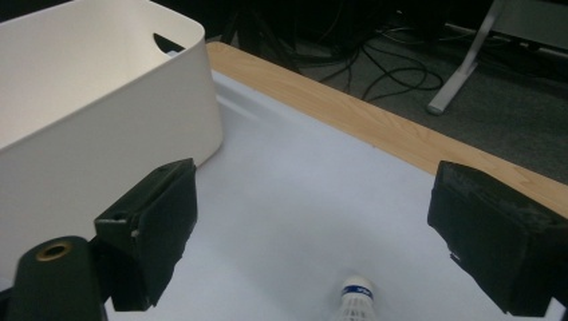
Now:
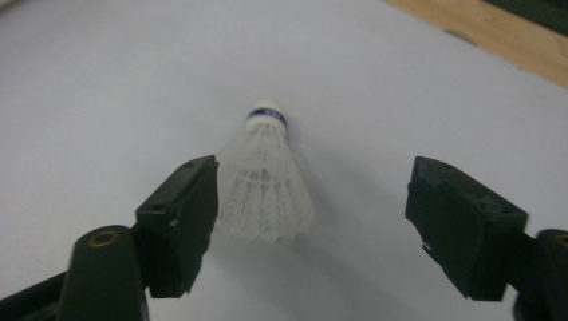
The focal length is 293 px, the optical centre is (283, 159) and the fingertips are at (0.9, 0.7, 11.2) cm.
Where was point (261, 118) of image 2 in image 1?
[356, 294]
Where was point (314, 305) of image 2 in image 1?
out of view
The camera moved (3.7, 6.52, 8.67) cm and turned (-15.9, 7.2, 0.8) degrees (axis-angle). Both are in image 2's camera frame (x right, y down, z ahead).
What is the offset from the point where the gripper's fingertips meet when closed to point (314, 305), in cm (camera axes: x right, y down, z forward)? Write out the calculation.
Match in image 1: out of view, so can't triangulate
Depth ~ 15.7 cm
Right of the camera = (x - centre x) * depth / focal length = (314 - 283) * 15.7 / 293 = 1.7 cm
Down from the camera = (y - centre y) * depth / focal length = (305 - 159) * 15.7 / 293 = 7.8 cm
From the fingertips = (right, down, depth) - fingertips = (1.7, 7.8, 15.7) - (0.9, 0.7, 11.2) = (0.8, 7.1, 4.5) cm
If I closed now, would that point be between the fingertips? no
